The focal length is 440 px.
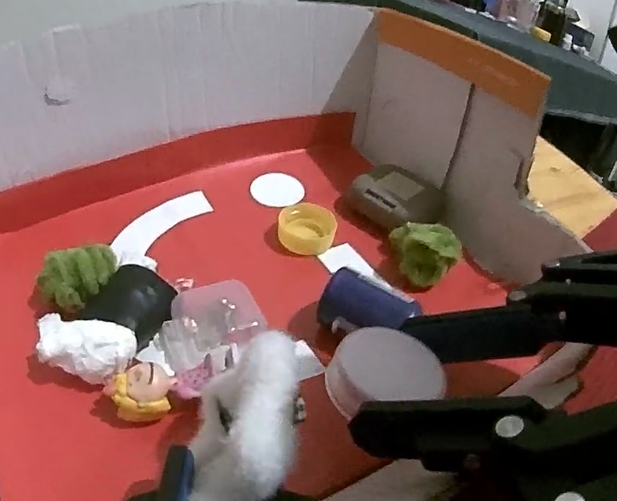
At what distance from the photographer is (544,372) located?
6.19 inches

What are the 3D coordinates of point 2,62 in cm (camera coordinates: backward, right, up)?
(-16.5, -14.0, 10.3)

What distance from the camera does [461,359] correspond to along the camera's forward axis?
0.149m

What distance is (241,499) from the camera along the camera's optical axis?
81mm

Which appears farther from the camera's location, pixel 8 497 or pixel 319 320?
pixel 319 320

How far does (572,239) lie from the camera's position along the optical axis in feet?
0.638

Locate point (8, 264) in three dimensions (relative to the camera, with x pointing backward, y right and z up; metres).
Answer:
(-0.193, -0.155, -0.001)

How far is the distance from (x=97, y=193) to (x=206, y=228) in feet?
0.228

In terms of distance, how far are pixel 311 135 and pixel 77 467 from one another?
24.7 cm

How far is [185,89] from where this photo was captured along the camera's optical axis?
23.5cm

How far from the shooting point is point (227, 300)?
0.176m

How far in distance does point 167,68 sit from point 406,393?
20.2 cm

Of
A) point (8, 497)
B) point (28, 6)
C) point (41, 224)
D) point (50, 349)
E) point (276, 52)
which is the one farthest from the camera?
point (28, 6)

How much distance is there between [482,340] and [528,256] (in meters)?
0.102

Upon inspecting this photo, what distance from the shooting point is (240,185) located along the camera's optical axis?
0.266m

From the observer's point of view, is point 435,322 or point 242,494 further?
point 435,322

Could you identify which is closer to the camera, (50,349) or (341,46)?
(50,349)

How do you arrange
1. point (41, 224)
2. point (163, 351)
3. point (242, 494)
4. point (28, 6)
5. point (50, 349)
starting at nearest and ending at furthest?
1. point (242, 494)
2. point (50, 349)
3. point (163, 351)
4. point (41, 224)
5. point (28, 6)

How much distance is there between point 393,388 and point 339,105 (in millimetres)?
219

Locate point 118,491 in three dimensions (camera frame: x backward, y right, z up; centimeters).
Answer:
(-11.9, -6.2, -7.9)

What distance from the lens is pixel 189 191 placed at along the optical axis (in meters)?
0.256

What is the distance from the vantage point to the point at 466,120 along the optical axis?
9.34 inches

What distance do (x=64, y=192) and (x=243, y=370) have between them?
178 millimetres
